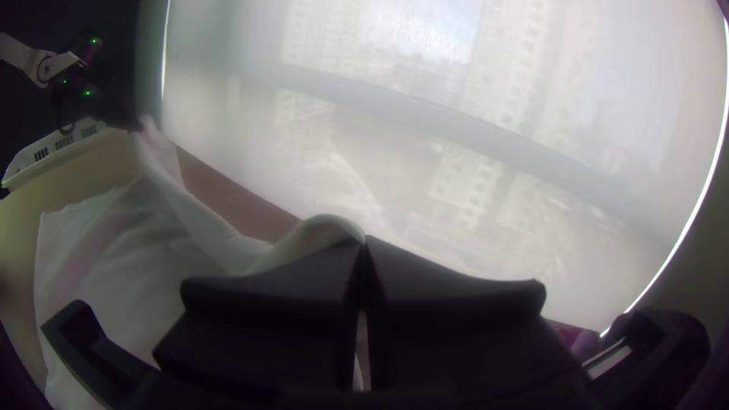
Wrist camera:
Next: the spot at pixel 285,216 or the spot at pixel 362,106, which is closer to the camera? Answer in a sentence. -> That would be the spot at pixel 285,216.
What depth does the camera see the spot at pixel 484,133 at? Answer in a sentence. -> Its depth is about 461 millimeters.
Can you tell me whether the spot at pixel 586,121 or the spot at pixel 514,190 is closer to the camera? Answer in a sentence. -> It looks like the spot at pixel 586,121 is nearer.
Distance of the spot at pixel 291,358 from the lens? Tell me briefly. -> About 33 millimeters.
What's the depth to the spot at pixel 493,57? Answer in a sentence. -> That's 397 millimeters.
